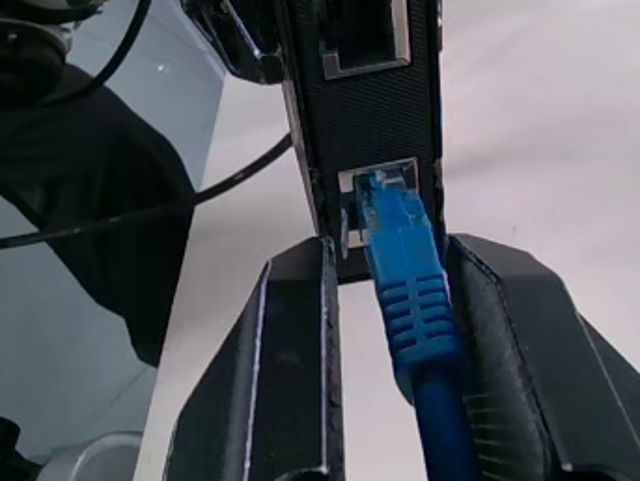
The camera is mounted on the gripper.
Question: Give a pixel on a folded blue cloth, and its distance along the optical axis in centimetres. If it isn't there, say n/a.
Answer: n/a

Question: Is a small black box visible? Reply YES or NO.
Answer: YES

